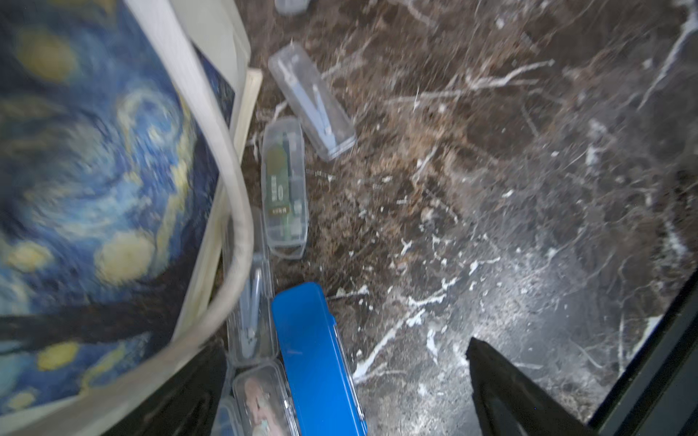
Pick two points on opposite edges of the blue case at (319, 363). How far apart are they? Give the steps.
Actual size ≈ 5.5 cm
Opposite edges: (286, 373), (344, 356)
Apparent size = √((344 - 286)² + (373 - 356)²) = 60 px
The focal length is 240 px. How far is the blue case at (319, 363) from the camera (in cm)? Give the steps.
Distance = focal length × actual size / apparent size = 240 × 5.5 / 60 = 22.0 cm
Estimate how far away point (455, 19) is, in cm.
27.5
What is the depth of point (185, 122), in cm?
16.8
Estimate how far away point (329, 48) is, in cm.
29.3
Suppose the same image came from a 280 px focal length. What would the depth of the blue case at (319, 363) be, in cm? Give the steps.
Distance = focal length × actual size / apparent size = 280 × 5.5 / 60 = 25.7 cm
